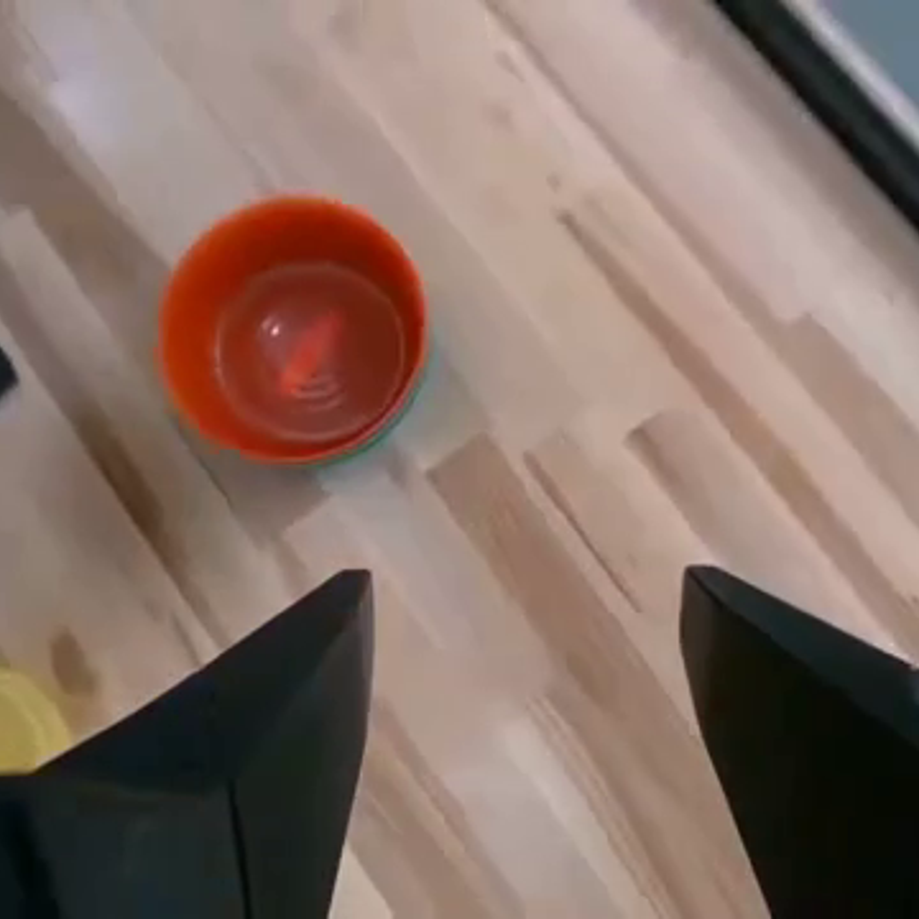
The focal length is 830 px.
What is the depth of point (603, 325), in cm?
42.6
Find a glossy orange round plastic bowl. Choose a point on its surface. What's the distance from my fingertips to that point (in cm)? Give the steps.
Where the fingertips would meet: at (540, 602), depth ≈ 10.9 cm
Glossy orange round plastic bowl: at (294, 310), depth ≈ 42.4 cm
Forward = object depth - fingertip depth = 42.4 - 10.9 = 31.5 cm
Right of the fingertips ≈ -9.5 cm
Down from the fingertips ≈ -9.6 cm
Total distance = sqrt(forward^2 + right^2 + down^2) = sqrt(31.5^2 + (-9.5)^2 + (-9.6)^2) = 34.3 cm
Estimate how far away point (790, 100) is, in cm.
43.9
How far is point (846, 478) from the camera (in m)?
0.411
